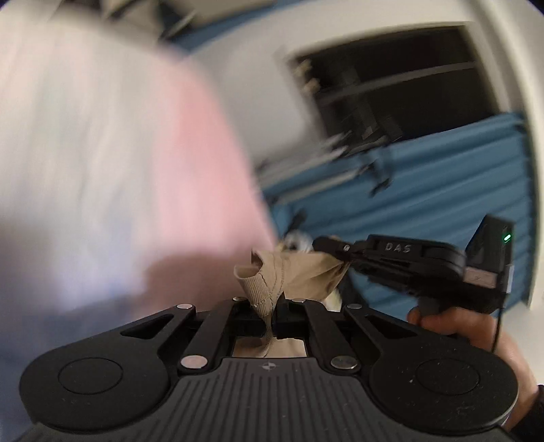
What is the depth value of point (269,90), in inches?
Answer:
About 51.0 inches.
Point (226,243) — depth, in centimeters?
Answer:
About 23.4 centimeters.
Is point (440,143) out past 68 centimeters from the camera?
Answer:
Yes.
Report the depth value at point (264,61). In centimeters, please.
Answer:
About 123.8 centimeters.
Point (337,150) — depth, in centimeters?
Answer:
About 102.6 centimeters.
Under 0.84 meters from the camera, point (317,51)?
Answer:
No.
